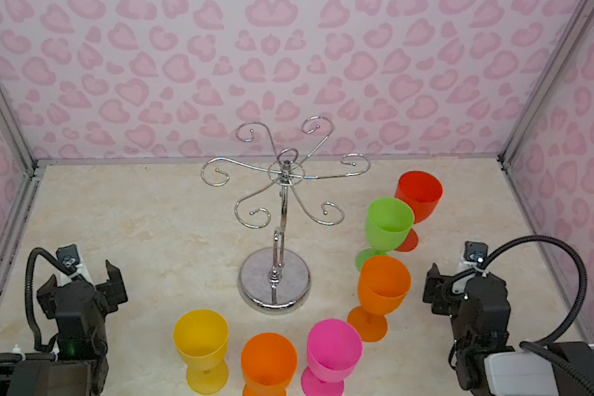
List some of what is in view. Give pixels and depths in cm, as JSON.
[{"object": "yellow plastic wine glass", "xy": [202, 337], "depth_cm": 82.6}, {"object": "green plastic wine glass", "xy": [390, 221], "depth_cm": 96.8}, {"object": "pink plastic wine glass", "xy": [334, 351], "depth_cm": 78.5}, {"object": "red plastic wine glass", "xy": [422, 190], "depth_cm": 95.7}, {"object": "chrome wine glass rack", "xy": [276, 279], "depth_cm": 99.8}]
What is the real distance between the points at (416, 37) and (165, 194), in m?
0.639
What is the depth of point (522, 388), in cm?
61.7
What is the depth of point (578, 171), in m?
1.033
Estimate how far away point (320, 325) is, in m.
0.777
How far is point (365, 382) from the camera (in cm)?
88.6
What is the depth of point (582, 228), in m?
1.018
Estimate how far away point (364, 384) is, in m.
0.885
